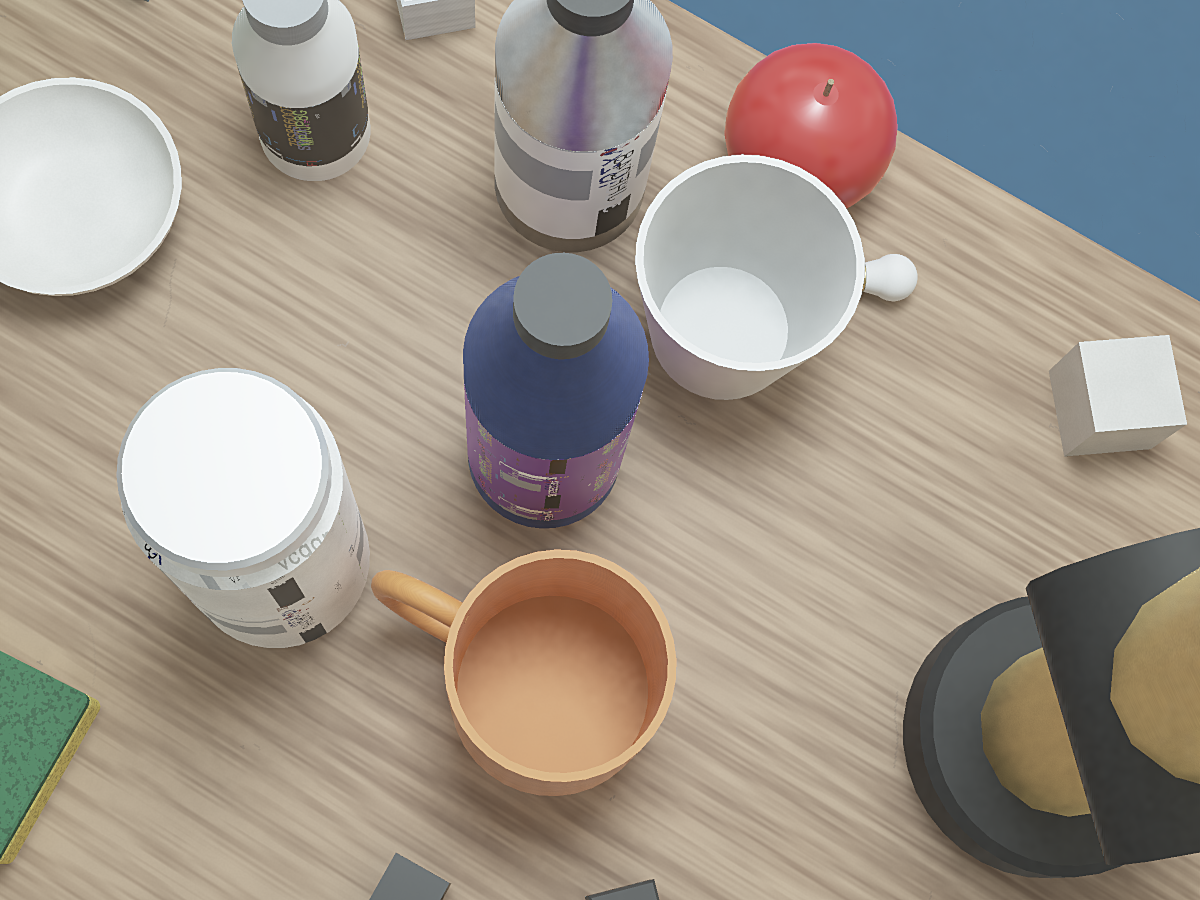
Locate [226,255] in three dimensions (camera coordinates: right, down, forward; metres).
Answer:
(-0.155, -0.081, 0.691)

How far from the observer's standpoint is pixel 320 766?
63.9 centimetres

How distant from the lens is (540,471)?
0.581m

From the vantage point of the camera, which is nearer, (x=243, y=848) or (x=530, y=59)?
(x=530, y=59)

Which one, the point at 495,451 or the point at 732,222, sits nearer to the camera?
the point at 495,451

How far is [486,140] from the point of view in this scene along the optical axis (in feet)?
2.336

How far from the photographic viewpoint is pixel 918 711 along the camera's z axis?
631 mm

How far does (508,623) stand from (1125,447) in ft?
0.868

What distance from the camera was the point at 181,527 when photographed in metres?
0.508

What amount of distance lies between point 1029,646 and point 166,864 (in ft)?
1.106

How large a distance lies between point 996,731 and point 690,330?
0.672 ft

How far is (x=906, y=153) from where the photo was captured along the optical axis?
0.723m

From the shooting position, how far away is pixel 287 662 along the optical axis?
648mm

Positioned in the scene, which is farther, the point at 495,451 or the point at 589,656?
the point at 589,656

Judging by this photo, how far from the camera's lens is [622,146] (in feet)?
2.004

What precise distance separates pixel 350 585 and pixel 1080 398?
0.299 m

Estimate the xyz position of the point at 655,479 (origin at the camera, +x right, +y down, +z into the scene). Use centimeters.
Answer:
(2.3, 1.2, 67.7)
